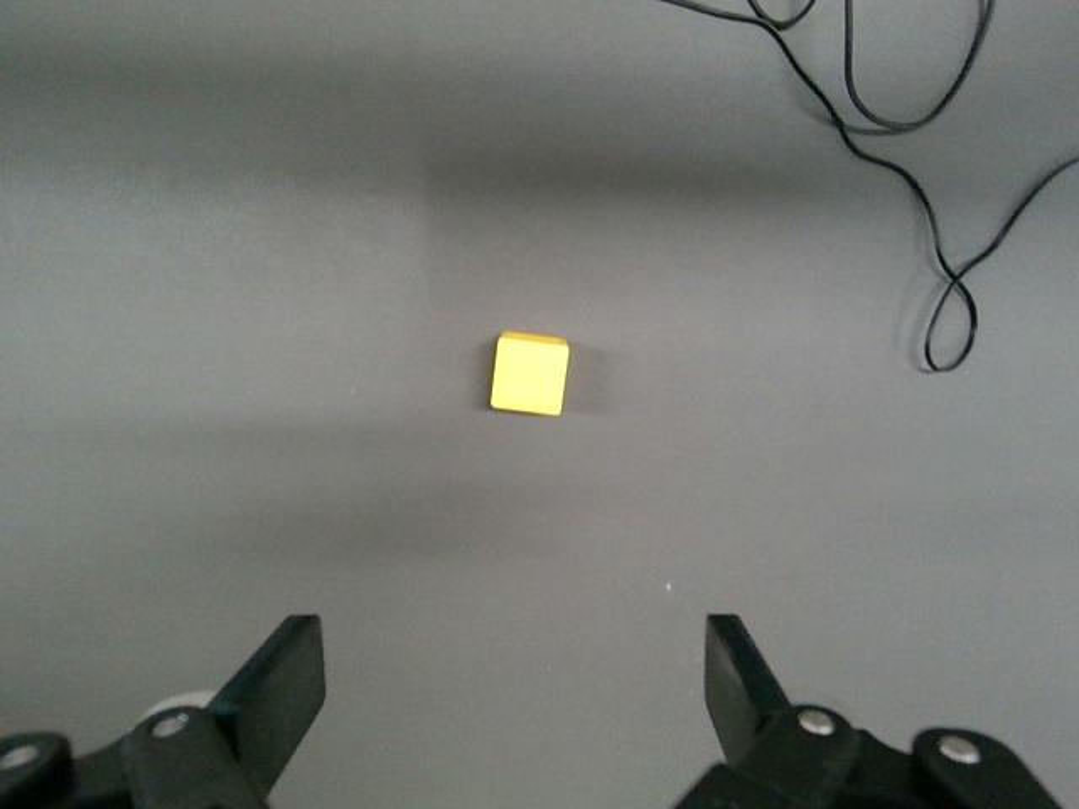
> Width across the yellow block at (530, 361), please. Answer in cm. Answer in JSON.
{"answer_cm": 5.1}
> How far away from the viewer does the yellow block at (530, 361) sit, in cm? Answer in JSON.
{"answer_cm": 46.1}
